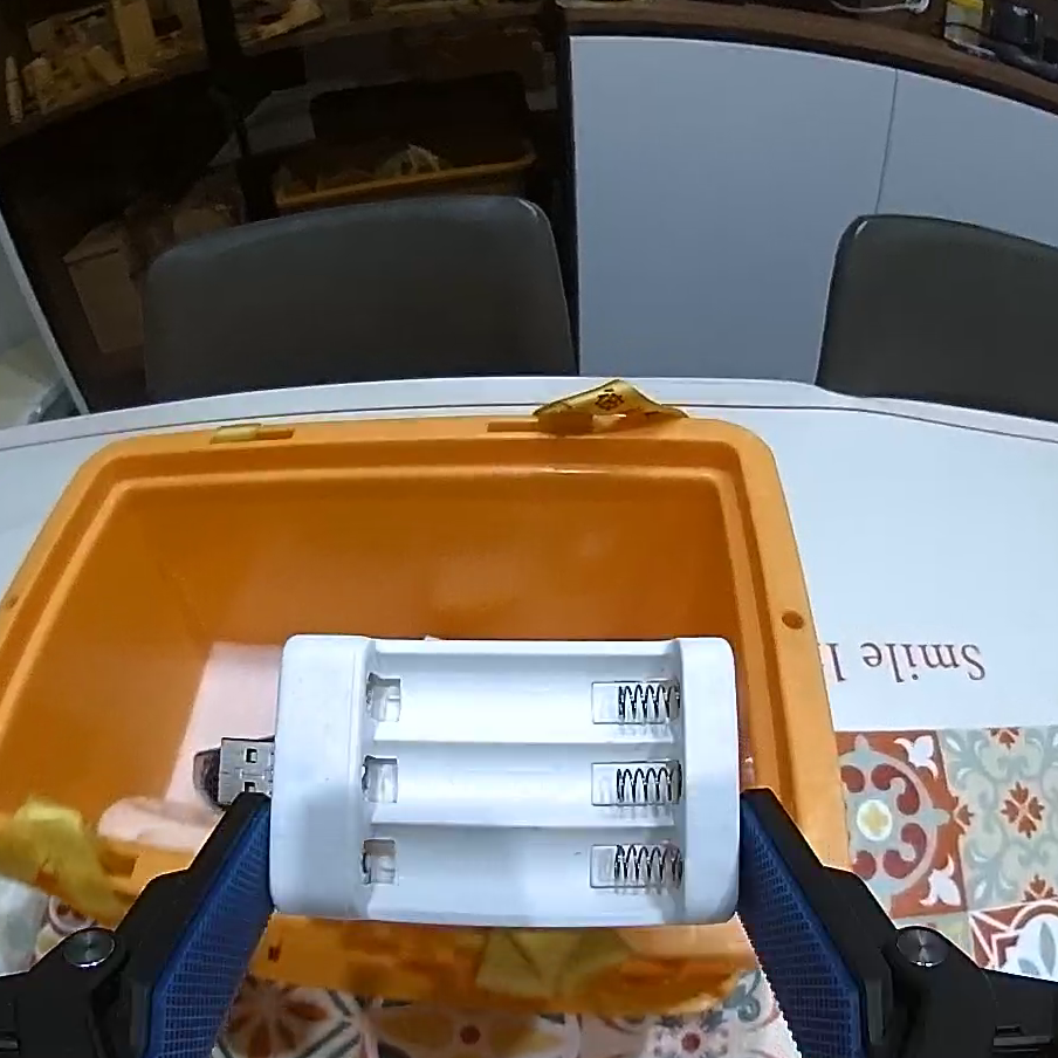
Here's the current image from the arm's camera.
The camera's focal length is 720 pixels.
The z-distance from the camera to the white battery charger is 11.0 centimetres.
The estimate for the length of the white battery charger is 7.2 centimetres.
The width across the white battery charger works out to 4.5 centimetres.
